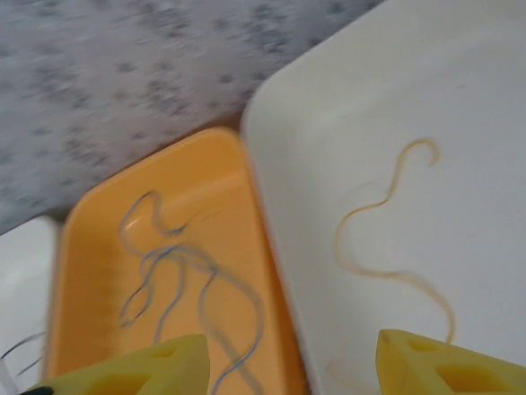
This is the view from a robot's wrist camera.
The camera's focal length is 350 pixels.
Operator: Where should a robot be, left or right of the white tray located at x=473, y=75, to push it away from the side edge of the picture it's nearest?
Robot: right
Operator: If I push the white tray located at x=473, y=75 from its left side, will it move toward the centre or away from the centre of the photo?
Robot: away from the centre
